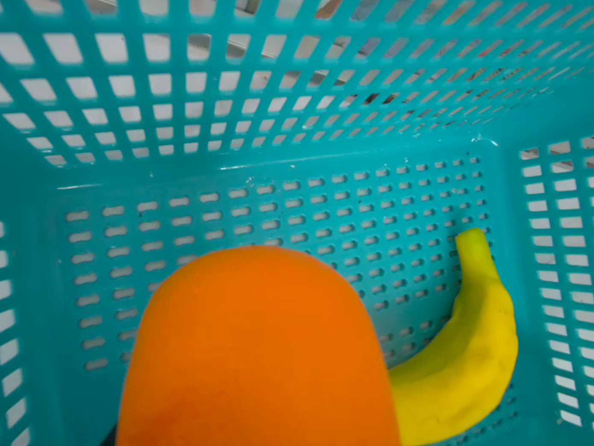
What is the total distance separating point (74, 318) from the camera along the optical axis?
114 millimetres

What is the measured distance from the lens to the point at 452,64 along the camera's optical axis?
118mm

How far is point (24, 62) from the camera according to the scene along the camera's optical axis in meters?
0.059

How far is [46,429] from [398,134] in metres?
0.212

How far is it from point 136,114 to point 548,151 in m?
0.236

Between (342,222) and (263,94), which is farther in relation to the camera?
(342,222)

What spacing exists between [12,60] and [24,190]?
2.39 inches

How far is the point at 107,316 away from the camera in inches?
4.70

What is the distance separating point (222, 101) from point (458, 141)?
0.556 feet

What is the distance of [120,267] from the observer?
0.122 metres

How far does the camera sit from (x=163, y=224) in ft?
0.426

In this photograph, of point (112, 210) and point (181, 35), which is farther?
point (112, 210)

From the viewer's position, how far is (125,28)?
0.058 meters

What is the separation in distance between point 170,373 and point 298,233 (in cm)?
11.2

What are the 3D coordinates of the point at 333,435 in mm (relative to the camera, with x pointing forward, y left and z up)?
(67, -7, -43)

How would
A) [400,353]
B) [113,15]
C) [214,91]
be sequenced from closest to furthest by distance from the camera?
[113,15] → [214,91] → [400,353]

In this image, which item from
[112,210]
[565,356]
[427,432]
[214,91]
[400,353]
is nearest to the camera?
[214,91]

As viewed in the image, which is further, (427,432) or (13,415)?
(427,432)

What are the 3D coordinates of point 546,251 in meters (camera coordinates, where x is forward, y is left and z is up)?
(0.213, -0.154, -0.016)

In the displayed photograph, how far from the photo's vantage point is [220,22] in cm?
6.5

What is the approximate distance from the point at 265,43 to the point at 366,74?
0.144ft

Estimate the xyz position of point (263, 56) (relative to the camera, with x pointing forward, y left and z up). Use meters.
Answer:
(0.085, 0.011, 0.048)

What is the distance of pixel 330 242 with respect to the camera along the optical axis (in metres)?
0.168
